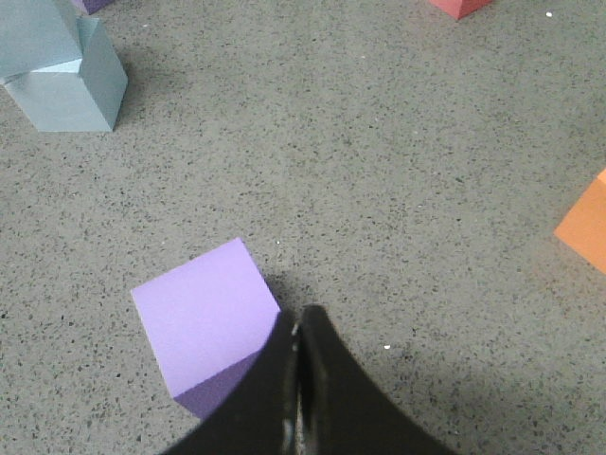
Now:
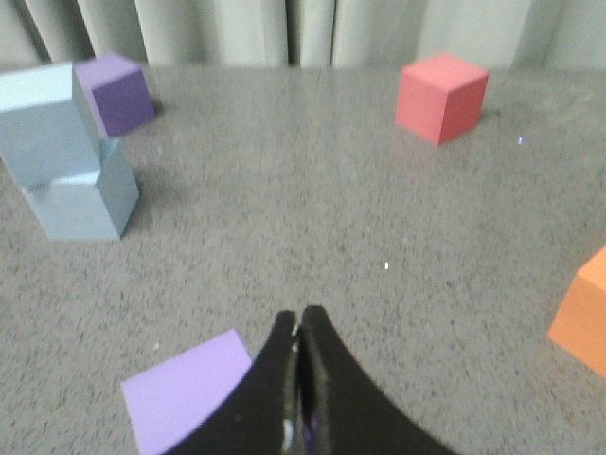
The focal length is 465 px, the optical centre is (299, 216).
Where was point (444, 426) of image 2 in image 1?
[443, 319]
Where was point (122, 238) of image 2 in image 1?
[115, 129]
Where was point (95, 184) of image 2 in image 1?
[77, 73]
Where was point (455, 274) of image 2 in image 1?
[466, 169]
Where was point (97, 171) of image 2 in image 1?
[78, 59]
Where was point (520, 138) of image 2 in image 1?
[549, 12]
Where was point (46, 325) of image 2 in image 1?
[49, 222]
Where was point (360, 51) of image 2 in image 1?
out of view
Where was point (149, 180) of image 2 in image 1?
[136, 62]
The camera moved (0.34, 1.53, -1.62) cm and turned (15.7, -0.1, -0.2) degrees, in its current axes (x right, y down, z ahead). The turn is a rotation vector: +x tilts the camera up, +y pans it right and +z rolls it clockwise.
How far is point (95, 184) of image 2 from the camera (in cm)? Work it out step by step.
In image 1: (77, 73)
Lens distortion: small
Corrected for the turn = (77, 73) rotated by (-15.7, 0.1, 0.2) degrees = (88, 204)
Shift in y = 204 - 184 = 20 px
Pixels from centre = 204 - 216 = -12 px
Depth = (focal length * move down - pixels from centre * move ahead) / shift = (465 * 1.53 - (-12) * (-1.62)) / 20 = (711.45 - 19.44) / 20 = 692.01 / 20 = 34.6 cm
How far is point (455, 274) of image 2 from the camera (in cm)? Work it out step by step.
In image 1: (466, 169)
Lens distortion: small
Corrected for the turn = (466, 169) rotated by (-15.7, 0.1, 0.2) degrees = (469, 298)
Shift in y = 298 - 274 = 24 px
Pixels from centre = 298 - 216 = 82 px
Depth = (focal length * move down - pixels from centre * move ahead) / shift = (465 * 1.53 - 82 * (-1.62)) / 24 = (711.45 - (-132.84)) / 24 = 844.29 / 24 = 35.2 cm
